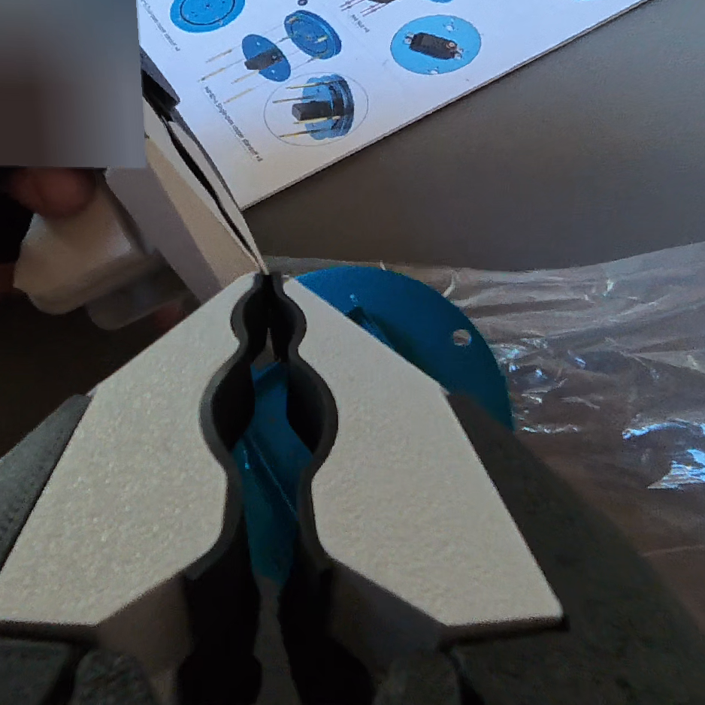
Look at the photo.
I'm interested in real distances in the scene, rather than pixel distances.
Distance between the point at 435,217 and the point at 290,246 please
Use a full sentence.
The distance of the point at 435,217 from the point at 290,246 is about 5.8 cm.
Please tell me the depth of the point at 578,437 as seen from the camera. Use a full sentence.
Judging by eye, the point at 578,437 is 19.8 cm from the camera.
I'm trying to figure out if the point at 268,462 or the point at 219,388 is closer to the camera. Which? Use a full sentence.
In the depth comparison of the point at 268,462 and the point at 219,388, the closer one is the point at 219,388.
